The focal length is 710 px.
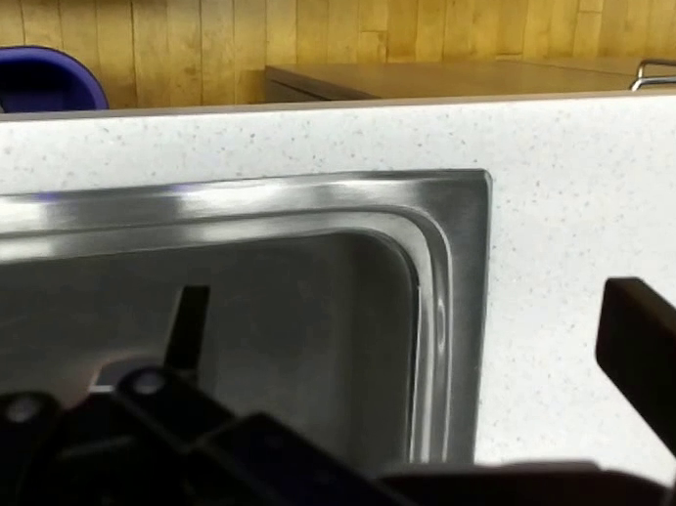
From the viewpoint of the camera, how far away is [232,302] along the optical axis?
1.910ft

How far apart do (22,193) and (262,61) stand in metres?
0.950

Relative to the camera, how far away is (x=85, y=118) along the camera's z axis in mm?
382

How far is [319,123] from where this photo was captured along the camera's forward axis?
1.408 feet

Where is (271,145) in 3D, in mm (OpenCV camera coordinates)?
(-40, -65, 422)

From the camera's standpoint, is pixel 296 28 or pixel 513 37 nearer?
pixel 296 28

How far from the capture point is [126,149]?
393 millimetres

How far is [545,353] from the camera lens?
0.549m

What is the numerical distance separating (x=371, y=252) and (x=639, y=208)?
0.194 m

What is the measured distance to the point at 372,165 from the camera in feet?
1.479

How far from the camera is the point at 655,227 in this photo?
0.546 m

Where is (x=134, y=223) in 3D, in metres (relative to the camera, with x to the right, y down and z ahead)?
(-0.117, -0.017, 0.400)

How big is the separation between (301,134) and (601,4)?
1.270m

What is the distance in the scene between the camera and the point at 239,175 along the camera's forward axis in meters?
0.421

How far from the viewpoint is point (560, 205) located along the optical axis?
1.674 feet

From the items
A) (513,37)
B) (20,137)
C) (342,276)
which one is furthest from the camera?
(513,37)

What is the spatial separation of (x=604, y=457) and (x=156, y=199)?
1.396 ft

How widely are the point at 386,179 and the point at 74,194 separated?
0.189 m

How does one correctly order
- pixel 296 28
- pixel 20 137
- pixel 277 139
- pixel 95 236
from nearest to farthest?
pixel 20 137
pixel 95 236
pixel 277 139
pixel 296 28

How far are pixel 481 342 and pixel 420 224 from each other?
108mm

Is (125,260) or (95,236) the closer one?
(95,236)

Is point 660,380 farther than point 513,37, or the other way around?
point 513,37

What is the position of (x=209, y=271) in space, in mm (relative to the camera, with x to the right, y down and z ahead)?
(-103, 14, 566)
